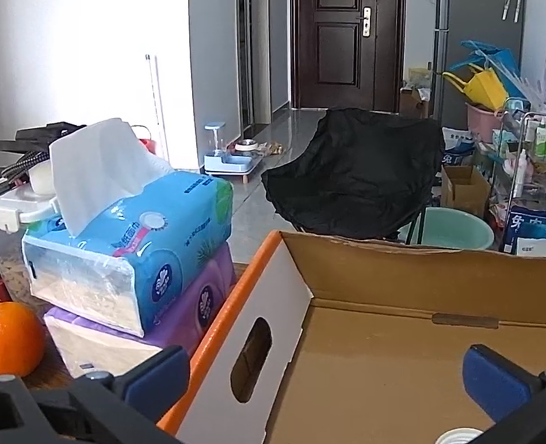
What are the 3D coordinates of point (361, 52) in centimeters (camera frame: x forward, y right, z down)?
(409.3, 86.3, -174.4)

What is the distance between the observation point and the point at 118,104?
2607 mm

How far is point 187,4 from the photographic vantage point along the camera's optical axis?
2.227 m

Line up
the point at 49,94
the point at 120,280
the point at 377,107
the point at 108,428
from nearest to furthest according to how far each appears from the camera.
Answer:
the point at 108,428
the point at 120,280
the point at 49,94
the point at 377,107

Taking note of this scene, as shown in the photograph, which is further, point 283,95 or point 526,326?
point 283,95

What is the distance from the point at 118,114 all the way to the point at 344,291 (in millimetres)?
2639

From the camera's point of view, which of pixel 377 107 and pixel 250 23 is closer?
pixel 250 23

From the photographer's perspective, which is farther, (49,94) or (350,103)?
(350,103)

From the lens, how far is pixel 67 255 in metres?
0.236

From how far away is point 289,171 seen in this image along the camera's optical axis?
4.809 feet

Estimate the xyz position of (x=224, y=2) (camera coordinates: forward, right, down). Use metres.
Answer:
(2.751, -0.378, -1.541)

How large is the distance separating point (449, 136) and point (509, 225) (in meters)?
1.062

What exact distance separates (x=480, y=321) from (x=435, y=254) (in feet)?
0.247

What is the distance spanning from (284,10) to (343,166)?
3161mm

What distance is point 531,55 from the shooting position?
79.33 inches

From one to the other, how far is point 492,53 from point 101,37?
236.6 cm

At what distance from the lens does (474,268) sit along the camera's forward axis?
303 mm

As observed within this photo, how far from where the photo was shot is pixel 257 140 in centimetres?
335.2

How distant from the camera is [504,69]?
1892 millimetres

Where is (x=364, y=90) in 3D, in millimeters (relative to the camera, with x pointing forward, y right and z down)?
(4248, 920, -1375)

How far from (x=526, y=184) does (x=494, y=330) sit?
5.200 feet

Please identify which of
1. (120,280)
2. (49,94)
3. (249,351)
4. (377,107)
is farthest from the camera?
(377,107)

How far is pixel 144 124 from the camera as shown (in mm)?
2615
